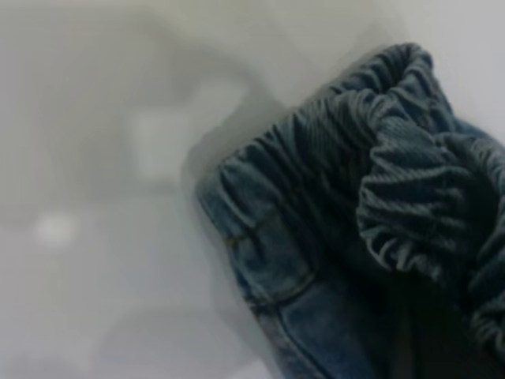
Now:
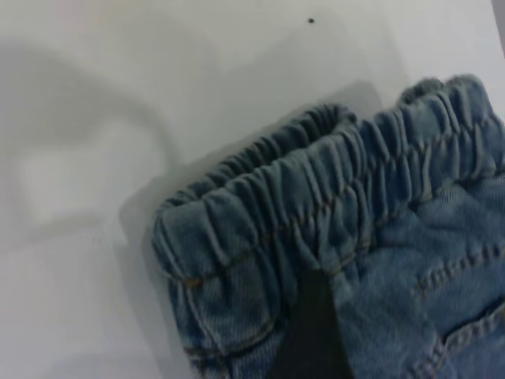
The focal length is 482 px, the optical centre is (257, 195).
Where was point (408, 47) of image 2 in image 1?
out of view
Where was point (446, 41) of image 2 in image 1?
out of view
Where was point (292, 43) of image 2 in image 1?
out of view
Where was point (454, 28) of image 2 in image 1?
out of view
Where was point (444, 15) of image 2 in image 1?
out of view
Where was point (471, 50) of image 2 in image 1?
out of view
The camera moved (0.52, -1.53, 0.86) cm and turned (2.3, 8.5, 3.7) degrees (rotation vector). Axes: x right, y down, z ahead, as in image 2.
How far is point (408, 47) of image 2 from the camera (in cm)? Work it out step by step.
Same point in image 1: out of view, so can't triangulate
Depth ≈ 28.6 cm
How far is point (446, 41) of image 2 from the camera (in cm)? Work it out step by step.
Same point in image 1: out of view, so can't triangulate
Depth ≈ 32.6 cm
